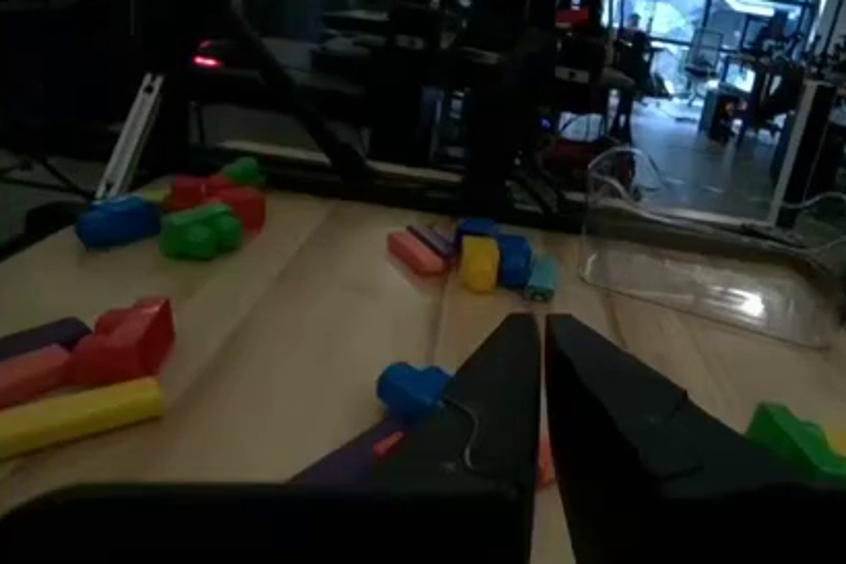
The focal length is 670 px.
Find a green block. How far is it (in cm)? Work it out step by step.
Pixel: (199, 232)
Edges: (159, 245), (239, 223)
Apparent size = sqrt((239 - 159)^2 + (245 - 223)^2) = 83 px
Physical size ≈ 6.5 cm
Depth = focal length * physical size / apparent size = 670 * 6.5 / 83 = 52.5 cm
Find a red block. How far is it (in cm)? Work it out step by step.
Pixel: (122, 356)
Edges: (75, 351), (175, 332)
Apparent size = sqrt((175 - 75)^2 + (351 - 332)^2) = 102 px
Physical size ≈ 5.7 cm
Depth = focal length * physical size / apparent size = 670 * 5.7 / 102 = 37.4 cm
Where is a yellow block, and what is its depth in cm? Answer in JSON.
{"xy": [56, 420], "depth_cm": 32.9}
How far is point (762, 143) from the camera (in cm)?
487.2
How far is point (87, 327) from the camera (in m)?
0.439
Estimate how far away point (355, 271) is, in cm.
58.2
